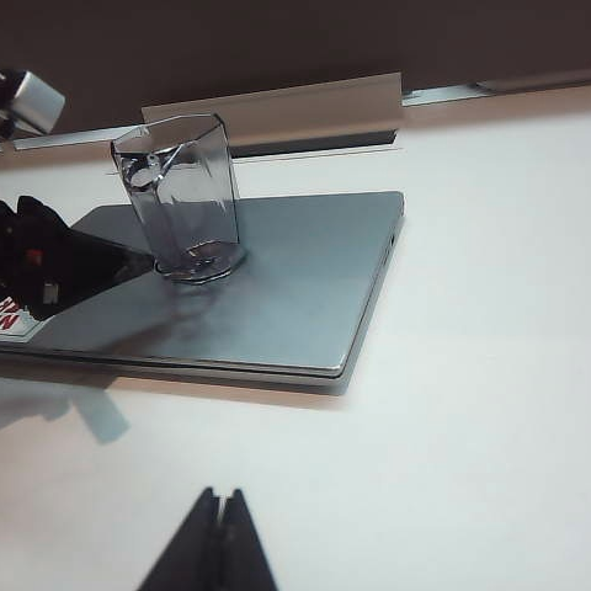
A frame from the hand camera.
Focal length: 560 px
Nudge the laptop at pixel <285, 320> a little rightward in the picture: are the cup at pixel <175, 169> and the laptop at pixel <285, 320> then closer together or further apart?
further apart

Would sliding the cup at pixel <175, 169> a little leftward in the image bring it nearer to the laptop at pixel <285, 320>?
no

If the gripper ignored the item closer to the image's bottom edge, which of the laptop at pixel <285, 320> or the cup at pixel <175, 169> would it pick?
the cup

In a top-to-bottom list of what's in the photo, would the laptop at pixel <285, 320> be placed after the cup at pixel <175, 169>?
yes

